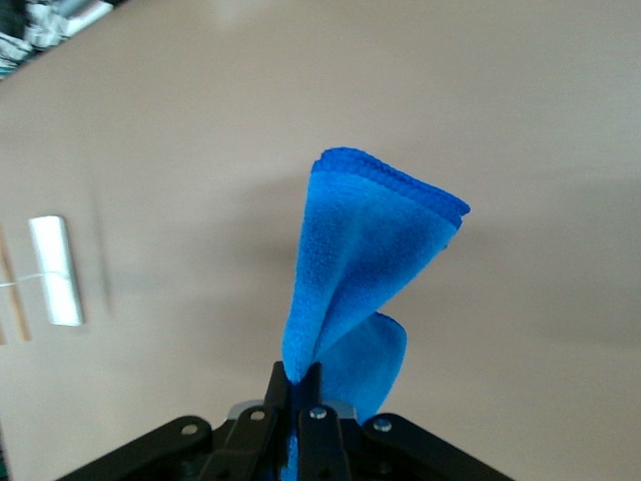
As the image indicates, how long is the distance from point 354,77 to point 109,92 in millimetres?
444

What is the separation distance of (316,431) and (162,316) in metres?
0.596

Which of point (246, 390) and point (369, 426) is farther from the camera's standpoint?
point (246, 390)

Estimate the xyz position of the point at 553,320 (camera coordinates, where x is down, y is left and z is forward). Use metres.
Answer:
(0.074, -0.220, 0.367)

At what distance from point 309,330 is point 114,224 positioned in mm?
629

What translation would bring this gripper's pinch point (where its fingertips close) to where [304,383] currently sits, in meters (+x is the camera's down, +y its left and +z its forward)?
(-0.008, -0.004, -0.023)

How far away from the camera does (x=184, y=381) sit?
0.630m

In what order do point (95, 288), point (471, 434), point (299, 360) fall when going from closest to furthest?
point (299, 360), point (471, 434), point (95, 288)

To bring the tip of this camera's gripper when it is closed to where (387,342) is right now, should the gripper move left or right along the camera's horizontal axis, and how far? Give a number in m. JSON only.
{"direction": "right", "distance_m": 0.042}

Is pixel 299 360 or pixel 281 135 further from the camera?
pixel 281 135

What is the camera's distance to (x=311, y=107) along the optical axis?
0.460 meters

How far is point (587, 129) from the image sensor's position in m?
0.336

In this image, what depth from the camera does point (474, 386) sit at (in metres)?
0.409

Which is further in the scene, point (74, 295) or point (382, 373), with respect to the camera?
point (74, 295)

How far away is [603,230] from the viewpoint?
13.36 inches

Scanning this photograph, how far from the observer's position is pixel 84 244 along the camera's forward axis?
0.725 meters

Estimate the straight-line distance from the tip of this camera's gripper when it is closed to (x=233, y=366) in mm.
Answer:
439

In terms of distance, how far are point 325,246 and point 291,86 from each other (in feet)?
1.182

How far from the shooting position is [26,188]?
2.660 ft

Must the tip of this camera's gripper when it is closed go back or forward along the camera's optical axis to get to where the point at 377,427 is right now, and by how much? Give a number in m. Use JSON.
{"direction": "back", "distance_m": 0.055}

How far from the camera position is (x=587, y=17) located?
0.327 m

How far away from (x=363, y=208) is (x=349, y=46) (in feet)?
1.092

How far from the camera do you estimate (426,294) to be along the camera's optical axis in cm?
42.3

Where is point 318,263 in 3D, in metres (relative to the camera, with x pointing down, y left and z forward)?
(0.009, 0.002, 0.165)

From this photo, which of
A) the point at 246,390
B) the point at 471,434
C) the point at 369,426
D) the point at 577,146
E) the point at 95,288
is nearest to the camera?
the point at 369,426

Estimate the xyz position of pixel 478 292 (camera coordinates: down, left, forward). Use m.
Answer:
(0.051, -0.159, 0.397)

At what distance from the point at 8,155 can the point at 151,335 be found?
1.802 ft
